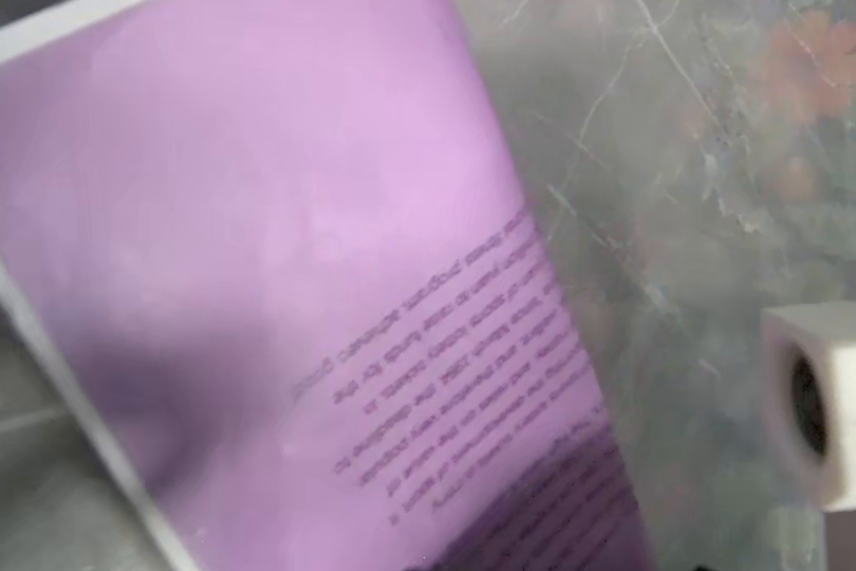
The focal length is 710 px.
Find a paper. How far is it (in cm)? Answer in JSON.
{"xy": [217, 155], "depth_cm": 10.9}
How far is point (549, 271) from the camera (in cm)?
15.4
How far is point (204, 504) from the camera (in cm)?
11.5
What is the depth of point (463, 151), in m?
0.138
